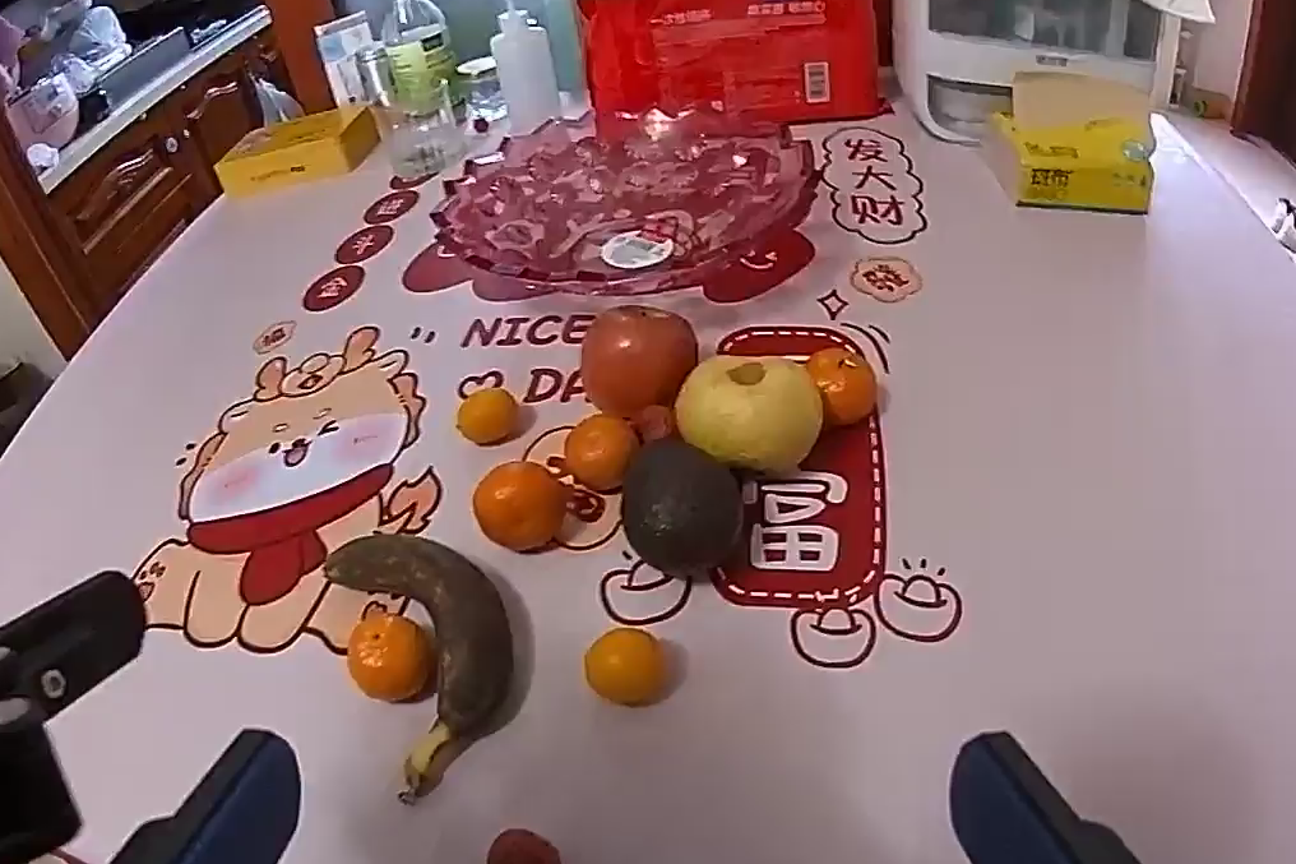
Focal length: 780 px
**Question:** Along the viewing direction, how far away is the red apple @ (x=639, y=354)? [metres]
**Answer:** Approximately 0.417 metres.

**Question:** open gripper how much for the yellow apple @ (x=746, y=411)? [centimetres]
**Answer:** Something like 7.4 centimetres.

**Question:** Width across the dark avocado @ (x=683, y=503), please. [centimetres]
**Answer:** Looks like 5.4 centimetres.

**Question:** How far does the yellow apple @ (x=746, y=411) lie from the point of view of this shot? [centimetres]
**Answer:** 36.8 centimetres.

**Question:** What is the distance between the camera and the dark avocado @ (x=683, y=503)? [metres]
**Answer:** Somewhere near 0.342 metres.

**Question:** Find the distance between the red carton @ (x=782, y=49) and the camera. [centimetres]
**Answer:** Roughly 62.9 centimetres.

